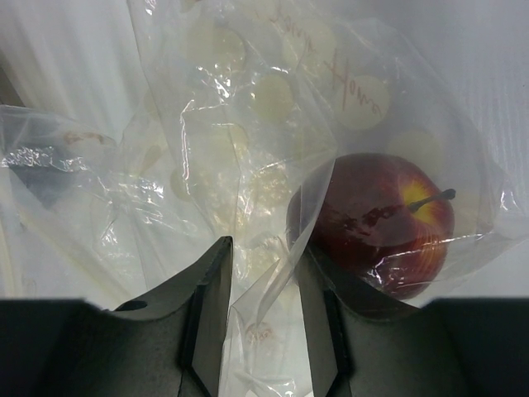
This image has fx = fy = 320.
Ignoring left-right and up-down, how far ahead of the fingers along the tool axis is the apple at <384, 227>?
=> 0.3 inches
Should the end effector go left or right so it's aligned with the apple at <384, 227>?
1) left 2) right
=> 2
